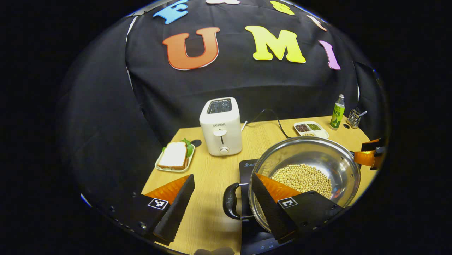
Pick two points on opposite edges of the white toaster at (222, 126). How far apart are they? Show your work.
Physical span ≈ 10.9 cm
Edges: (202, 130), (240, 124)
Span in the image = √((240 - 202)² + (130 - 124)²) = 38 px
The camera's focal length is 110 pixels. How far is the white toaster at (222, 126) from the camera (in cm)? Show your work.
Distance = focal length · physical span / span in the image = 110 · 10.9 / 38 = 31.6 cm
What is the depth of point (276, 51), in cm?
41.8
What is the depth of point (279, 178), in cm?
21.4
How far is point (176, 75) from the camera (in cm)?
48.3
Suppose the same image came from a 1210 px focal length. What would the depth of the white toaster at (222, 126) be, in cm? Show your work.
Distance = focal length · physical span / span in the image = 1210 · 10.9 / 38 = 347.1 cm
